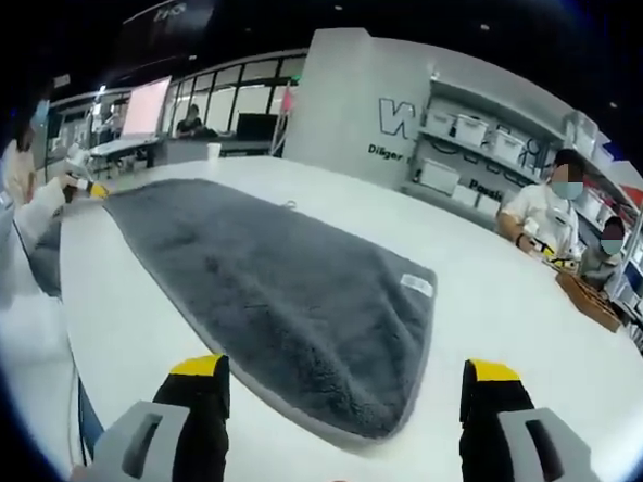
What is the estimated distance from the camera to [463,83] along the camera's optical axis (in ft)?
5.977

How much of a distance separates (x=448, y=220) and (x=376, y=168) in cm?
206.9

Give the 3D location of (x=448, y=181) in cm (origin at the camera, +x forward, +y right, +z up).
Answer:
(201.3, 125.6, 61.8)

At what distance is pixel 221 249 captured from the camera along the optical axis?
0.314 metres

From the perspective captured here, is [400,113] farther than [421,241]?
Yes

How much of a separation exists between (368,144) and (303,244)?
2.638 m

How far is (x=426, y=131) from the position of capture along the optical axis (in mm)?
1804

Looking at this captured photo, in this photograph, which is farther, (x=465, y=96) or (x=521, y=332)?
(x=465, y=96)

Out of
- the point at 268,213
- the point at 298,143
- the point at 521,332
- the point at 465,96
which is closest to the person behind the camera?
the point at 521,332

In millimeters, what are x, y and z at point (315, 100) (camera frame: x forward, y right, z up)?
(2631, -109, 1861)

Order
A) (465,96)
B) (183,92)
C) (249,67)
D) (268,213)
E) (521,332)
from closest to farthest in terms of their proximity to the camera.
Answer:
1. (521,332)
2. (268,213)
3. (465,96)
4. (249,67)
5. (183,92)

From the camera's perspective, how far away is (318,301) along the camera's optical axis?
0.254 meters

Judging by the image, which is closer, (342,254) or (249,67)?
(342,254)

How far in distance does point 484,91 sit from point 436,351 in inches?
116.81

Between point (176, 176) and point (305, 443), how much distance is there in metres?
0.834

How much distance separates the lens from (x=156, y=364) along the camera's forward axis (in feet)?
0.457

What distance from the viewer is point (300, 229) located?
0.420 m

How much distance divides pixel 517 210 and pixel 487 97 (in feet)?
4.264

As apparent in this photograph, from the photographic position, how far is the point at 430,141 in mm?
2266

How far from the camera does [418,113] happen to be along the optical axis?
222.5 centimetres

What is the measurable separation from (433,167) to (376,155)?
827 millimetres

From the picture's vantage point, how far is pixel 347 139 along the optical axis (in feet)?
8.920

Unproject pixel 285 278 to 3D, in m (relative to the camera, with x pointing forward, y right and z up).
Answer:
(0.282, -0.046, -0.046)
